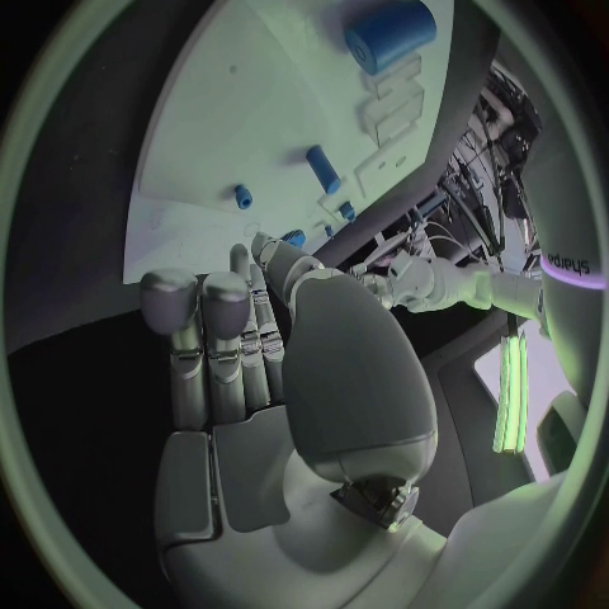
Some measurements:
Is the board at [253, 154] nearer to the point the photo was taken from than the spot at pixel [221, 265]? True or false? true
Give an estimate of the distance between the spot at pixel [258, 222] and the spot at pixel [221, 265]. It comes to 0.084 m.
Which is closer: the spot at pixel [265, 192], the spot at pixel [258, 222]? I'd say the spot at pixel [265, 192].
Please compute the straight-line distance between the spot at pixel [154, 248] and the board at [253, 154]. Best guess: 0.123 m.
